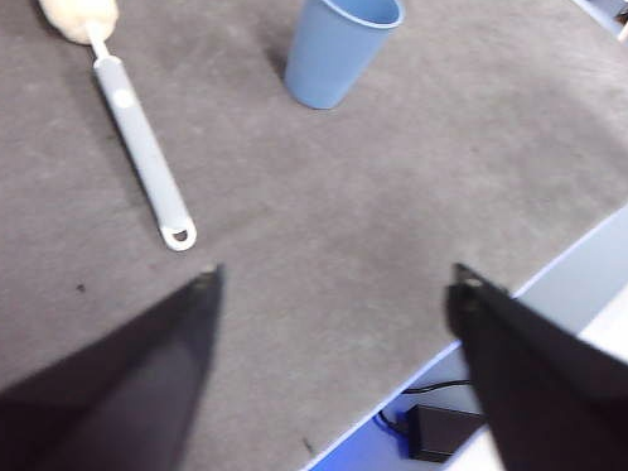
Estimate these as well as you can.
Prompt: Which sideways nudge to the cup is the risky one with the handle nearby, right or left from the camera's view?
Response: Left

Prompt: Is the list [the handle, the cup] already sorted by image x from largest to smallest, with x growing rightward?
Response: No

